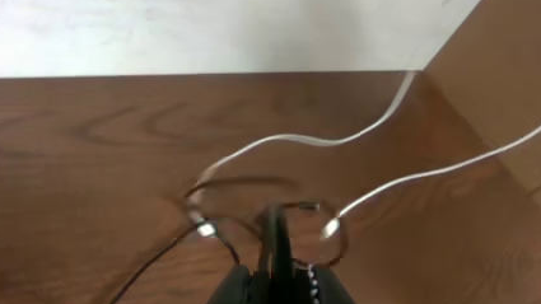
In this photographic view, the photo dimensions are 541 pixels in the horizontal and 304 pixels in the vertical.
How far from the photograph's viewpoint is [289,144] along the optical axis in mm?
701

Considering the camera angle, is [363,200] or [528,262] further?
[528,262]

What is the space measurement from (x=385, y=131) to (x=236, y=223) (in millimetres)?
427

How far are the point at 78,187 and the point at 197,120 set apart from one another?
0.211 m

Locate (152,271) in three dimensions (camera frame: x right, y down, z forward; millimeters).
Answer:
(-132, 134, 469)

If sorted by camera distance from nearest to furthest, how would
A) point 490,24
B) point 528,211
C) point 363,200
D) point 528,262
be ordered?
point 363,200
point 528,262
point 528,211
point 490,24

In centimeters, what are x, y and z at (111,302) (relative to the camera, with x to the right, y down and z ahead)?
(-16.3, 15.4, 43.2)

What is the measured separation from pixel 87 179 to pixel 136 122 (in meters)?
0.118

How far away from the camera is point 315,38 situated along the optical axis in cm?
78.7

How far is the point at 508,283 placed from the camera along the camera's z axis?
27.99 inches

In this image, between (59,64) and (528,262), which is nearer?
(59,64)

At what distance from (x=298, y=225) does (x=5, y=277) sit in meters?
0.354

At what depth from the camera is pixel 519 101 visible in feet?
3.024

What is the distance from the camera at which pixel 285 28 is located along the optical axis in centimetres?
72.4

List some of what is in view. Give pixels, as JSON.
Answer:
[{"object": "black cable", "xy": [343, 238]}]

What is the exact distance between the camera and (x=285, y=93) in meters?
0.785

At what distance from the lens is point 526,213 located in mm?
880

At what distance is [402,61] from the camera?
40.08 inches
